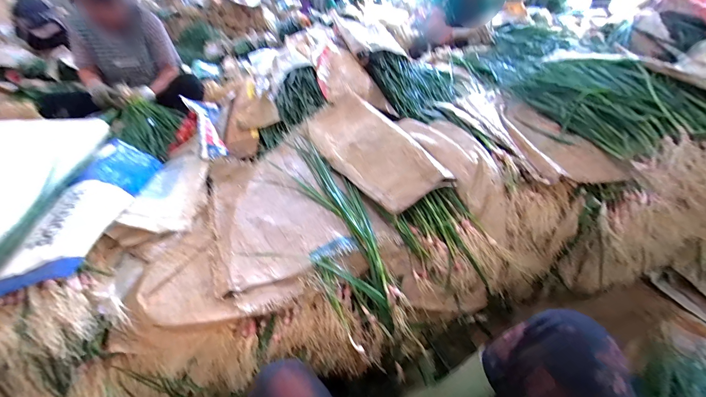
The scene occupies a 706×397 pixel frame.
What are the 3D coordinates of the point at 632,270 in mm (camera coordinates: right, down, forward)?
(638, 164, 692)

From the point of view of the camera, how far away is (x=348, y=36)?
44.67 inches

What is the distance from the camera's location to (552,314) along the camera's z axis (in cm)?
44.2

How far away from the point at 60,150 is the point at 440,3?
1.852 meters

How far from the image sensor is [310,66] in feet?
3.595

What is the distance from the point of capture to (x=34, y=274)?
0.461 meters

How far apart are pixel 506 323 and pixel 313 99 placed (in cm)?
88.8

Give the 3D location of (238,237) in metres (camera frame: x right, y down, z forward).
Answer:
(-0.274, 0.095, 0.726)

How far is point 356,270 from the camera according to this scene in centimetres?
61.0

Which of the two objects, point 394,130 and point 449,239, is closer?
point 449,239

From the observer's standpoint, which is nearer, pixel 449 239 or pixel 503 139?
pixel 449 239

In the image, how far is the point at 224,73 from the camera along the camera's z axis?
2.307 meters

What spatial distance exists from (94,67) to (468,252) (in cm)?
178.1

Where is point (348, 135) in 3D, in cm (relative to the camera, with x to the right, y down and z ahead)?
(-1.3, -17.2, 83.0)

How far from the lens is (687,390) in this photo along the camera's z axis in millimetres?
594

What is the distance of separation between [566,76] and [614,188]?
1.050ft

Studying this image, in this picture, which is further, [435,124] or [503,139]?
[435,124]

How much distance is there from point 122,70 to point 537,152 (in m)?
1.751

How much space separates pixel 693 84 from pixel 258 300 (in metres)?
0.971

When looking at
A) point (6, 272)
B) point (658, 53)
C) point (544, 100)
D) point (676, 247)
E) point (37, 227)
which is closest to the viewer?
point (6, 272)

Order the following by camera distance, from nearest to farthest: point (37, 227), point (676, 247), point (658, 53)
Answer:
1. point (37, 227)
2. point (676, 247)
3. point (658, 53)

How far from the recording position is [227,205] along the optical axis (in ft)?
2.716

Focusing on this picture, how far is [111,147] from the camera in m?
0.807
